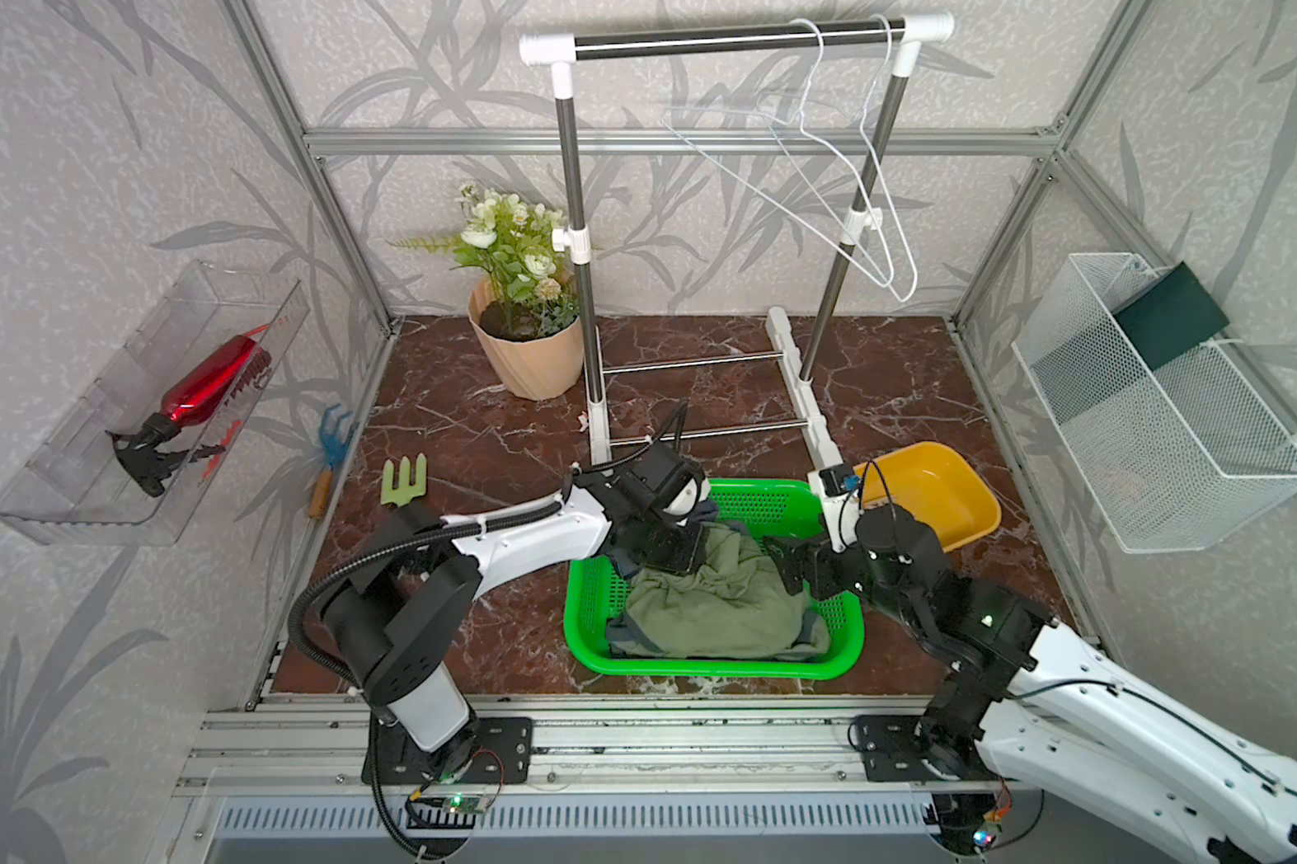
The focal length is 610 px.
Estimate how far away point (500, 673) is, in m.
0.813
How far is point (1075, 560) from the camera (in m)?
0.955
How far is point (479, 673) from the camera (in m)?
0.813
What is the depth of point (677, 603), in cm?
77.7
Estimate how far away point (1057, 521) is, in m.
0.998
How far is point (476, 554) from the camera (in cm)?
48.5
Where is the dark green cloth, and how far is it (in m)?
(1154, 321), 0.748 m
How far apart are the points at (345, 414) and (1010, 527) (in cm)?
114.6
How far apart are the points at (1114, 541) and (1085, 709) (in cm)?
32.7
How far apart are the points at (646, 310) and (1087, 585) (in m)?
0.879
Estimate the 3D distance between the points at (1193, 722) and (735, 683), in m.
0.479
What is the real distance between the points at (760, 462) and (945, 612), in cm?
46.4
